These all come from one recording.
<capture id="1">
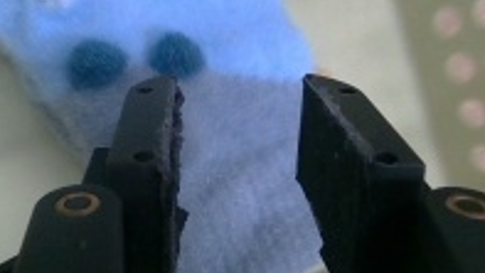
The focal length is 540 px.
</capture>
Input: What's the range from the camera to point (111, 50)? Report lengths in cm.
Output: roughly 12.2 centimetres
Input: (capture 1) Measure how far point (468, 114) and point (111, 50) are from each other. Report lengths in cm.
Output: roughly 11.7 centimetres
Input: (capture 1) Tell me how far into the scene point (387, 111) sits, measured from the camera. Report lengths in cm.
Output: roughly 19.0 centimetres
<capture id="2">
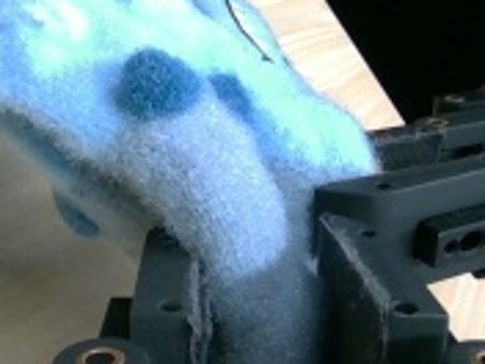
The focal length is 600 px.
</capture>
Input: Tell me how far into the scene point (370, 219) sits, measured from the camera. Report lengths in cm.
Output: roughly 9.6 centimetres
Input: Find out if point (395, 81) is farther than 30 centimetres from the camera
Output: yes
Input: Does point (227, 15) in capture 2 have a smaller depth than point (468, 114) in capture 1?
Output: yes
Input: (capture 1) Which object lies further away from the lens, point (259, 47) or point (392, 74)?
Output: point (392, 74)
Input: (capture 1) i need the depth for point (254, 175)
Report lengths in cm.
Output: roughly 12.3 centimetres
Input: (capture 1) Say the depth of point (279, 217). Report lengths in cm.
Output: roughly 12.3 centimetres
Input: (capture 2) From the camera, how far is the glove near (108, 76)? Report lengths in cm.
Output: roughly 9.0 centimetres
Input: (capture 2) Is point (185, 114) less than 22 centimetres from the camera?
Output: yes
